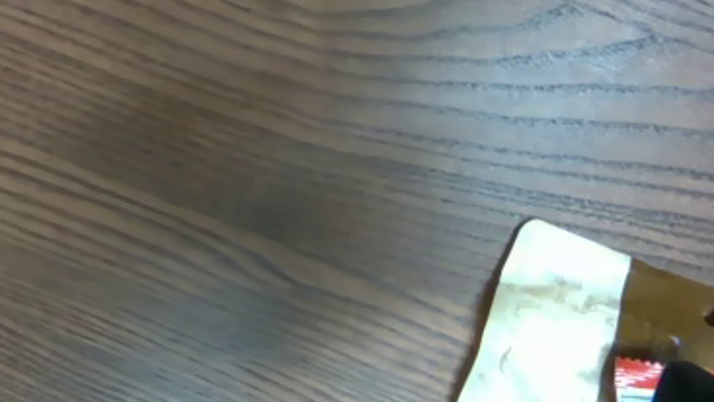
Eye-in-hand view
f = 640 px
Taking depth into account, the spot at (106, 360) and the spot at (601, 315) are 200 mm apart.
Along the camera's viewing axis, the spot at (436, 100) is 241 mm out.
From where the picture was taken, the spot at (106, 360) is about 261 mm away.
The range from the camera to the spot at (244, 248) is 252 mm.
Along the camera's viewing axis, the spot at (654, 61) is 238 mm out.
The image puts the spot at (436, 270) at a depth of 253 mm.
The camera sees the spot at (601, 315) at a depth of 251 mm.
The distance between the lens and the spot at (207, 215) is 249 mm.
